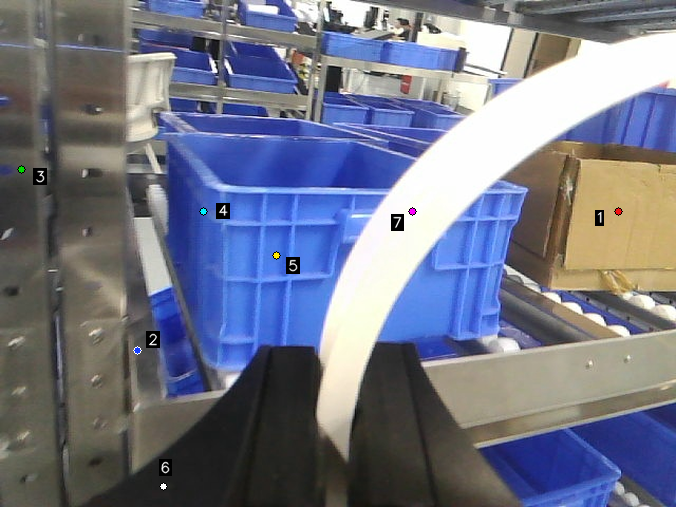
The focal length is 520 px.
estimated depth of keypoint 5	45 centimetres.
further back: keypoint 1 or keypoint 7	Keypoint 1.
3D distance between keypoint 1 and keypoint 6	82 centimetres.
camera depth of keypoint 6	7 centimetres.
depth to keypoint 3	39 centimetres.
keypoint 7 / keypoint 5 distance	37 centimetres.
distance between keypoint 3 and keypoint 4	16 centimetres.
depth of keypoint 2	47 centimetres.
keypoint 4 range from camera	51 centimetres.
